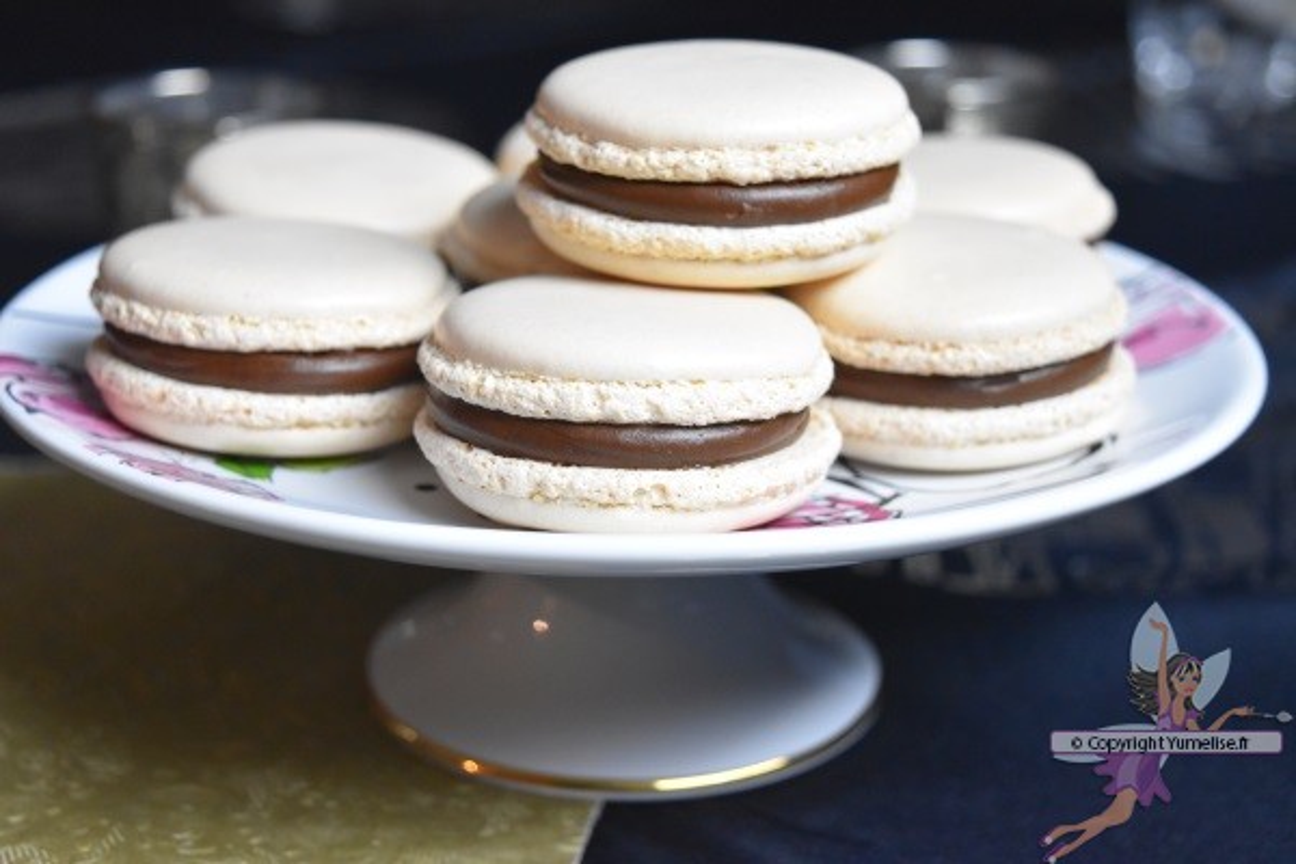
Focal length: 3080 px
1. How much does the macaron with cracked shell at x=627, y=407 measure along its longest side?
about 4 cm
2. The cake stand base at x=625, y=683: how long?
about 6 cm
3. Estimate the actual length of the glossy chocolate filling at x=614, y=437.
about 4 cm
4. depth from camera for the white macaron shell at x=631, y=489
about 34 cm
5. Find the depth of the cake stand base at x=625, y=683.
about 38 cm
